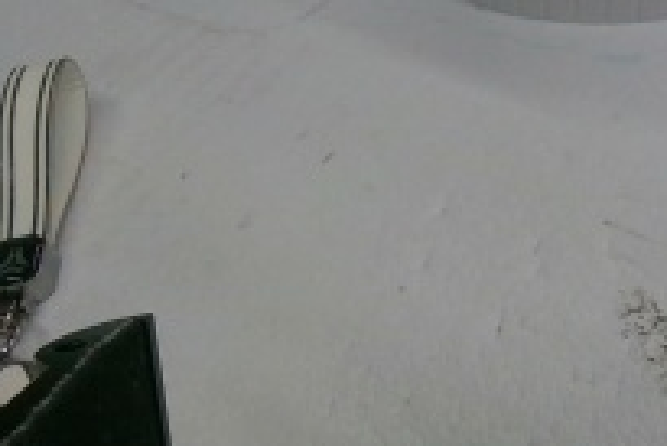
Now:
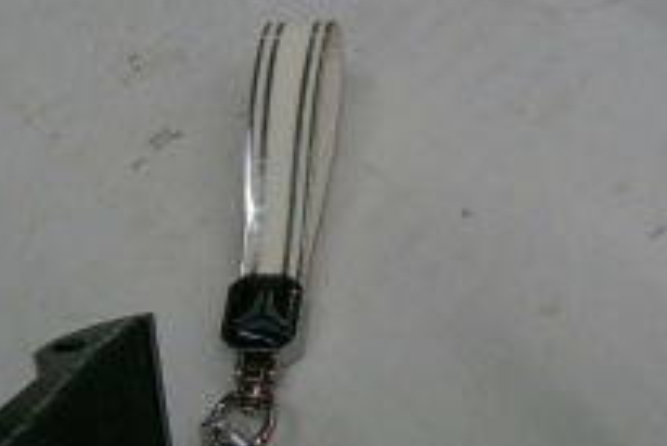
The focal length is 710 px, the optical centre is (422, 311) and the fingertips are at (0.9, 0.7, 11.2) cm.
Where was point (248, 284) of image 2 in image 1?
[3, 246]
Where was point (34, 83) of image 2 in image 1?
out of view
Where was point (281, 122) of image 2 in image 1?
[23, 133]
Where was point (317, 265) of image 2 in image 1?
[67, 230]
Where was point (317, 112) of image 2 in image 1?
[51, 121]
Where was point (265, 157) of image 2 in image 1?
[12, 159]
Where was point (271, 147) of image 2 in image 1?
[16, 151]
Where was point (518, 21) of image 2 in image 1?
[232, 42]
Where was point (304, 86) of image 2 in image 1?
[39, 104]
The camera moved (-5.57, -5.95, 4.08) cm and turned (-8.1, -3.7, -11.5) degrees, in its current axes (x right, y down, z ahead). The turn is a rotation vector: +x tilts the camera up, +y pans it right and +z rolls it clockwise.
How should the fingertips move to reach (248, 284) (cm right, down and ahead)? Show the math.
In image 1: (3, 246)
Lens distortion: small
Corrected for the turn = (3, 246) rotated by (8.1, 3.7, 11.5) degrees = (82, 69)
Shift in y = 69 - 284 = -215 px
Pixels from centre = 69 - 311 = -242 px
Depth = (focal length * move down - pixels from centre * move ahead) / shift = (710 * (-5.95) - (-242) * 4.08) / (-215) = (-4224.5 - (-987.36)) / (-215) = -3237.14 / (-215) = 15.1 cm
Right of the camera = (x - centre x) * depth / focal length = (248 - 422) * 15.1 / 710 = -3.7 cm
Down from the camera = (y - centre y) * depth / focal length = (284 - 311) * 15.1 / 710 = -0.6 cm
From the fingertips = (right, down, depth) - fingertips = (-3.7, -0.6, 15.1) - (0.9, 0.7, 11.2) = (-4.6, -1.3, 3.9) cm
If I closed now, would that point be between the fingertips? no
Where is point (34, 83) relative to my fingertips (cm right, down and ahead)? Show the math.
In image 1: out of view, so can't triangulate
Estimated depth: about 19.8 cm
Right of the camera = (x - centre x) * depth / focal length = (34 - 422) * 19.8 / 710 = -10.8 cm
Down from the camera = (y - centre y) * depth / focal length = (83 - 311) * 19.8 / 710 = -6.4 cm
From the fingertips = (right, down, depth) - fingertips = (-10.8, -6.4, 19.8) - (0.9, 0.7, 11.2) = (-11.7, -7.1, 8.6) cm
If I closed now, would that point be between the fingertips? no
